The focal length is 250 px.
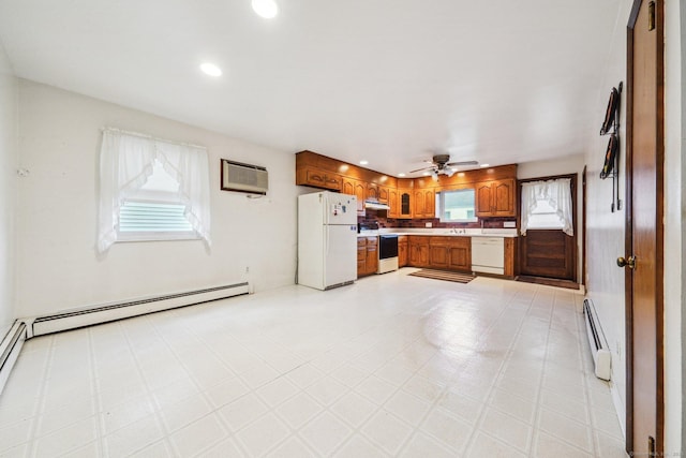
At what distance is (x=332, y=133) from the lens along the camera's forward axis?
3.59 metres

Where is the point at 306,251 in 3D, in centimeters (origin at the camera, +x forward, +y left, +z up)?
(449, 68, -41)

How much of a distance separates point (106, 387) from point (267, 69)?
2.68 m

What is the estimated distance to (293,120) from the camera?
3168 millimetres

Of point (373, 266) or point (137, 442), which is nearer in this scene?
point (137, 442)

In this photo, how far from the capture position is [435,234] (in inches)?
245

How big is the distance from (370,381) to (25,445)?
1826 mm

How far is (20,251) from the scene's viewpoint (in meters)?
2.32

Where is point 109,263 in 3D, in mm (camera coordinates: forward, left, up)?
(2766, 2621, -386)

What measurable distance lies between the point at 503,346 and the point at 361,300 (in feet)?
5.95

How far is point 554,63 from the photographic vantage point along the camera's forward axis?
2062 millimetres

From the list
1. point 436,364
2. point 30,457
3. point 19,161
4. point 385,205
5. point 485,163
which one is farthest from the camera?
point 385,205

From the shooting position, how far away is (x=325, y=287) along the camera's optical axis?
4156 millimetres

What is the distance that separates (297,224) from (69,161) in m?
2.97

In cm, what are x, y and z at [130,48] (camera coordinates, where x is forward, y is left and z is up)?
(191, 165, 140)

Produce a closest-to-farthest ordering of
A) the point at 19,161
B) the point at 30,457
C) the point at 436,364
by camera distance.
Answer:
the point at 30,457 → the point at 436,364 → the point at 19,161

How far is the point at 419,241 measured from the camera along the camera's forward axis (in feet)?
20.9

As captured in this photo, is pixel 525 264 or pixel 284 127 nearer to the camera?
pixel 284 127

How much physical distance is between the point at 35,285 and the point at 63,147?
4.56 feet

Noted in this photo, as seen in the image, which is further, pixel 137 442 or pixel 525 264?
pixel 525 264

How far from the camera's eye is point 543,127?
3.33 metres

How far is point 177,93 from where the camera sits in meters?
2.56

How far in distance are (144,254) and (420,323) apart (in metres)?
3.38
